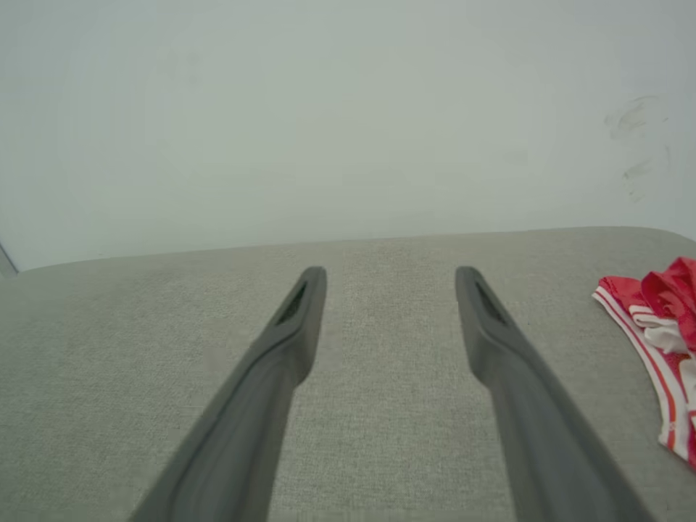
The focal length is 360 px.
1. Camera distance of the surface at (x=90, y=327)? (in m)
0.401 meters.
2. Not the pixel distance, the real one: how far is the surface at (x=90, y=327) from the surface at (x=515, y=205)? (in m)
0.646 meters.
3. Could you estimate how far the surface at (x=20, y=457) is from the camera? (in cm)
26.3 centimeters.
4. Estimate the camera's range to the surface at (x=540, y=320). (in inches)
11.4 inches.
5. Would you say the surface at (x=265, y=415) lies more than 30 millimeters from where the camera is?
Yes.
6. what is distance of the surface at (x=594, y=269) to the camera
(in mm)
346 millimeters.
